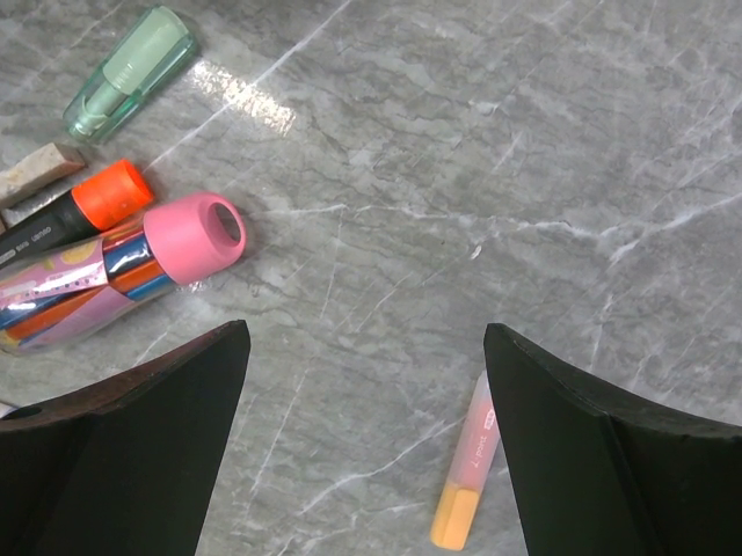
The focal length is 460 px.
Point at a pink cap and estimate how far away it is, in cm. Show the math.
Pixel: (189, 240)
Endpoints: (179, 200), (215, 271)
Size in the image = sqrt((215 - 179)^2 + (271 - 200)^2) = 80 px
Actual size: about 4.0 cm
Distance from the camera = focal length * actual size / size in the image = 460 * 4.0 / 80 = 23.0 cm
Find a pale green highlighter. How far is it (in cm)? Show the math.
Pixel: (158, 46)
Endpoints: (70, 133), (181, 22)
Size in the image = sqrt((181 - 70)^2 + (133 - 22)^2) = 157 px
Actual size: about 8.4 cm
Distance from the camera = focal length * actual size / size in the image = 460 * 8.4 / 157 = 24.6 cm
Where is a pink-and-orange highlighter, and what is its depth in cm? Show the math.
Pixel: (478, 440)
Endpoints: (453, 456), (490, 468)
Size in the image = sqrt((490 - 453)^2 + (468 - 456)^2) = 39 px
Actual size: about 2.3 cm
Distance from the camera = focal length * actual size / size in the image = 460 * 2.3 / 39 = 27.1 cm
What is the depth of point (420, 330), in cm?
27.9
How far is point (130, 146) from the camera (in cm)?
25.4
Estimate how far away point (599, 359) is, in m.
0.29
